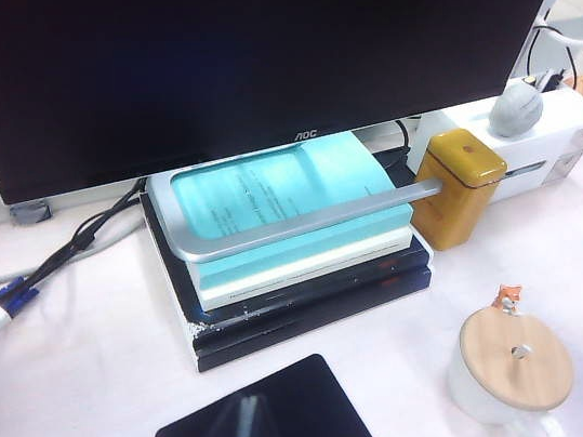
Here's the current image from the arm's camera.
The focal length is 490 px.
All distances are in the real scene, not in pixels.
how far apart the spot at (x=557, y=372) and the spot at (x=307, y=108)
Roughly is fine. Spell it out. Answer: Thirteen inches
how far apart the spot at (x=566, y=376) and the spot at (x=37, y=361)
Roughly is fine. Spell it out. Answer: Twenty inches
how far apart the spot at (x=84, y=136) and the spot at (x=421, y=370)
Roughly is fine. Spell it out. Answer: Sixteen inches
